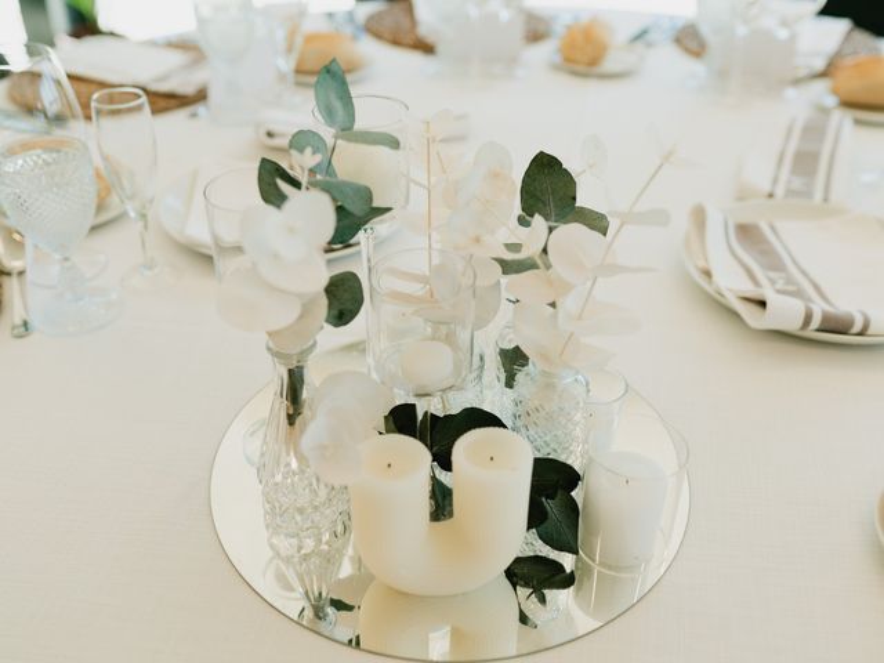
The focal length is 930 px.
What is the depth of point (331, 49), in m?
1.571
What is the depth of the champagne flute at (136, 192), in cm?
97.9
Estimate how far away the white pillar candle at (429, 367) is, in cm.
61.0
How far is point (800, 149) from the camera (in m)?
1.257
